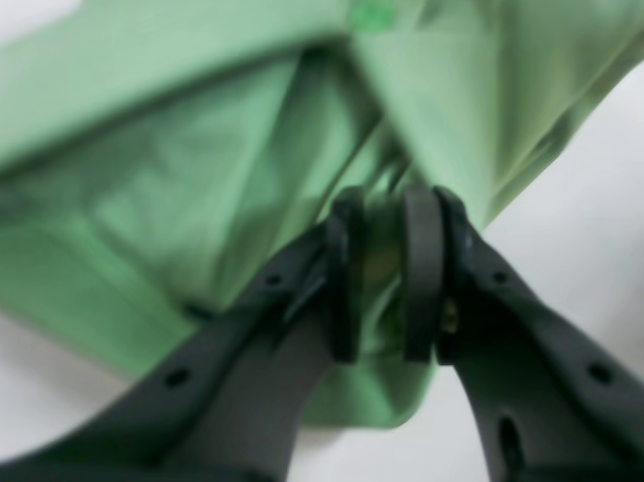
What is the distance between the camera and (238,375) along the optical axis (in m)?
0.07

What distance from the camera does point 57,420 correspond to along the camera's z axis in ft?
0.73

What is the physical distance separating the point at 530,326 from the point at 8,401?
25.3cm

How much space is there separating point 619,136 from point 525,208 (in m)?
0.05

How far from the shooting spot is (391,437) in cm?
18.6

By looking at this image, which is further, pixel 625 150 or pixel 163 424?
pixel 625 150

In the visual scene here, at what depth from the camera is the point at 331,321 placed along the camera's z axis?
9.5 centimetres

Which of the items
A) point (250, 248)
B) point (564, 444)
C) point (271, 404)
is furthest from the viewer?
point (250, 248)

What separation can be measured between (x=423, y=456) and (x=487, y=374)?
0.12 m

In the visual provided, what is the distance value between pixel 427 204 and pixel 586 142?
128mm

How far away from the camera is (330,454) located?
0.19m

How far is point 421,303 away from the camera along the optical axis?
3.43 inches

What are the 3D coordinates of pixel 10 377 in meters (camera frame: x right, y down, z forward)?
(-0.147, 0.065, 0.226)

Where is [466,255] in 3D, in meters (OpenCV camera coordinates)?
(0.031, 0.003, 0.085)

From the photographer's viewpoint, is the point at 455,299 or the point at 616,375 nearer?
the point at 616,375

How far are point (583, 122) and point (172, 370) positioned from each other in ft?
0.62

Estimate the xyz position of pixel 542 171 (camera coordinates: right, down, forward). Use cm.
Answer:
(9.7, -3.1, 17.1)

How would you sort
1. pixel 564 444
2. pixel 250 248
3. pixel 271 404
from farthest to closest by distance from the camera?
1. pixel 250 248
2. pixel 271 404
3. pixel 564 444

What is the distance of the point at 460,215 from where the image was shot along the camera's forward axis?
0.09 meters

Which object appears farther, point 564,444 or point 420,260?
point 420,260

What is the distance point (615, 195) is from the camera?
170mm

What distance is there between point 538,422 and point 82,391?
21.7cm

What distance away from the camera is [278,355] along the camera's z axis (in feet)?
0.26
